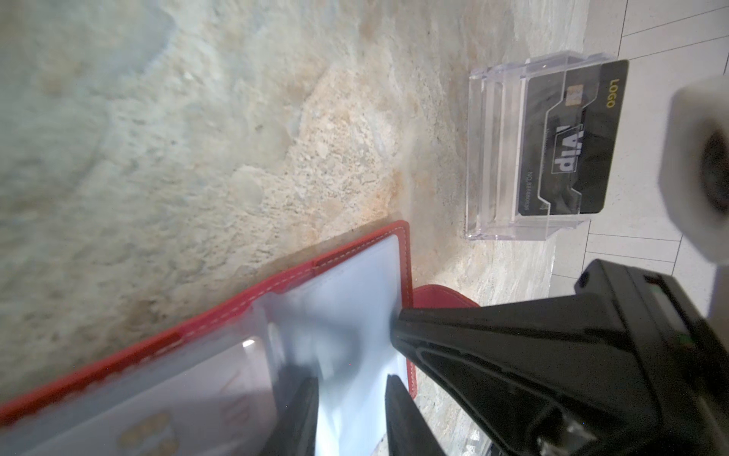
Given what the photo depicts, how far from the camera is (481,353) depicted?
3.83 inches

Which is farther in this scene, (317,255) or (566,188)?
(566,188)

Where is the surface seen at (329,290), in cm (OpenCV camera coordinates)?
(-0.9, 1.8, 9.6)

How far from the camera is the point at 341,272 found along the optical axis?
9.9 centimetres

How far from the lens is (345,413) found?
11.1 cm

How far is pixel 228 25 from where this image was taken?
6.4cm

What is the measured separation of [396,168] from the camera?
120mm

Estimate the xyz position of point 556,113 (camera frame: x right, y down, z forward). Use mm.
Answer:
(138, -80, 172)

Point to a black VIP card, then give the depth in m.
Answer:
(568, 146), 0.176 m

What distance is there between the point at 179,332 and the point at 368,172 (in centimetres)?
8.1

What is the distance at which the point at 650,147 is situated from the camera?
0.465 meters

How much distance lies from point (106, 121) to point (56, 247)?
2.5 centimetres

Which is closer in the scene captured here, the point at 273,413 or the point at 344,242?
the point at 273,413

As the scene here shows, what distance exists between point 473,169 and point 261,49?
0.522ft

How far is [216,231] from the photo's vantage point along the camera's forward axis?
0.068 m

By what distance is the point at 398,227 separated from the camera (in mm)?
125

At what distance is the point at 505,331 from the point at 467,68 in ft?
0.477

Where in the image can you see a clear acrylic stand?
(493, 157)

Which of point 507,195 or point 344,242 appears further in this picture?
point 507,195
